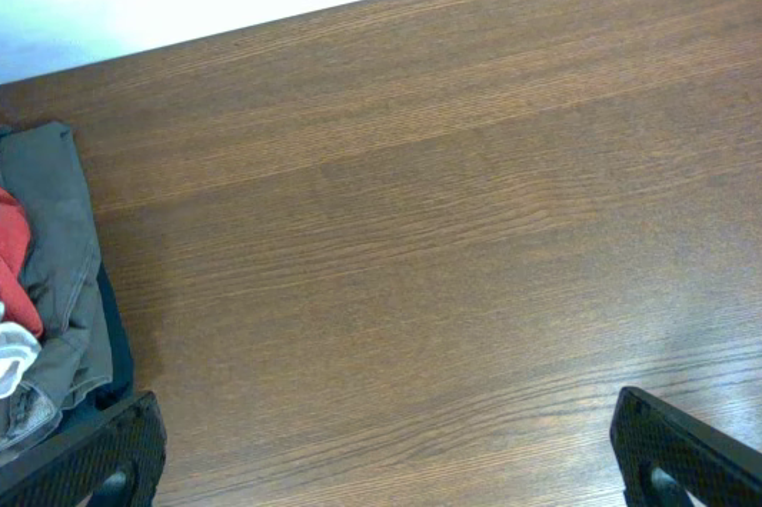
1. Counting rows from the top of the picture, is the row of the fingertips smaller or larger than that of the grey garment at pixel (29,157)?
Larger
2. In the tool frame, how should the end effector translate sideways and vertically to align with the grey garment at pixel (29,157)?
0.307 meters left, 0.028 meters down
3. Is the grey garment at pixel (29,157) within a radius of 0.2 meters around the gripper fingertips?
No
